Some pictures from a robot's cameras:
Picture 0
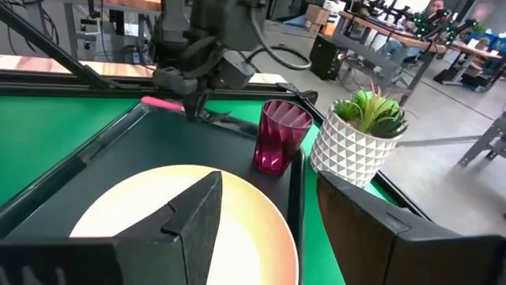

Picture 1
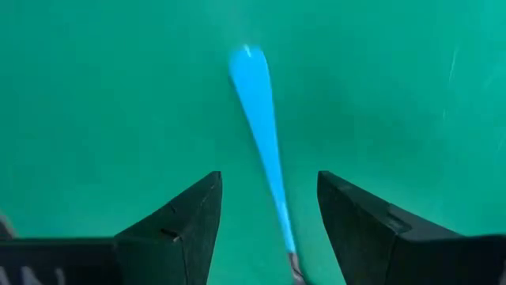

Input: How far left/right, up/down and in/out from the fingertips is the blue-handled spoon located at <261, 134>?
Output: Left by 0.5 cm, then up by 0.9 cm, then forward by 3.9 cm.
